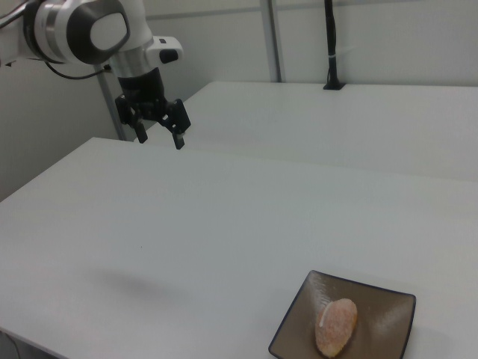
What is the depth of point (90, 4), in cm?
66.6
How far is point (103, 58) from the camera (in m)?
0.699
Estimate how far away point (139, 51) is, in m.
0.764
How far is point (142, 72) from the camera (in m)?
0.785
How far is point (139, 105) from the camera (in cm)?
86.5
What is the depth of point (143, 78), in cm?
80.1
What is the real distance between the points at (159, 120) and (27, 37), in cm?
25.9
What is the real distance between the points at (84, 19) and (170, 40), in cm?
19.4
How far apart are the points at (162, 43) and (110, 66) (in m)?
0.098
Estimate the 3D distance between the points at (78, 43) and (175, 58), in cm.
18.7
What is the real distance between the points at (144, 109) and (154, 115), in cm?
2.7
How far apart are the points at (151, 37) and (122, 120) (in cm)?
19.7
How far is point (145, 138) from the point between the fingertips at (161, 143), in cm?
4.3
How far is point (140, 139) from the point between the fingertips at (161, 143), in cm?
4.5
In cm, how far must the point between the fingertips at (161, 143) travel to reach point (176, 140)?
5.5
